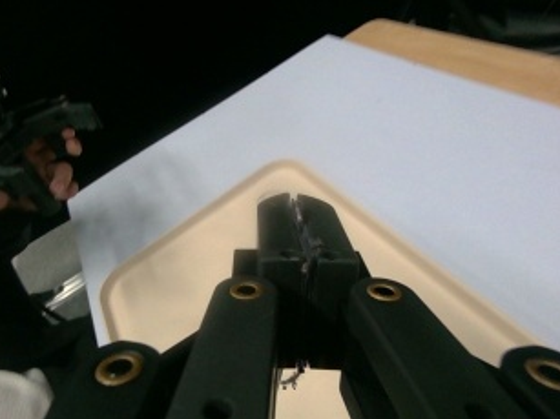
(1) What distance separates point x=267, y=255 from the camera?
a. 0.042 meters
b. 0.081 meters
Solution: b
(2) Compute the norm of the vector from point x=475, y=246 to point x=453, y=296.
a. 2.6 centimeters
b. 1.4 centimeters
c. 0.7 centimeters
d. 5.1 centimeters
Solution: d
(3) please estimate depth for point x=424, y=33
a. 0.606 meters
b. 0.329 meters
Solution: a
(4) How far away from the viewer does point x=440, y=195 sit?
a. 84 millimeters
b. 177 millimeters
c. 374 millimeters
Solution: c
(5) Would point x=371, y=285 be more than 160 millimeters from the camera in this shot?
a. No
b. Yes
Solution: a
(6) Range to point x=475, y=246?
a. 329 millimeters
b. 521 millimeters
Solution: a
